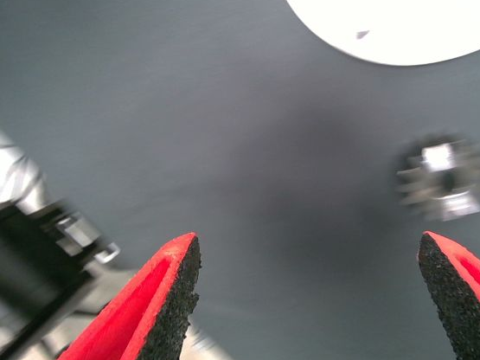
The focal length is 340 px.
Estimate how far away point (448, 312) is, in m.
0.082
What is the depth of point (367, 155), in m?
0.188
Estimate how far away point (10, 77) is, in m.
0.201
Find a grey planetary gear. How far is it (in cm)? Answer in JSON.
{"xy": [444, 172], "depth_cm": 18.6}
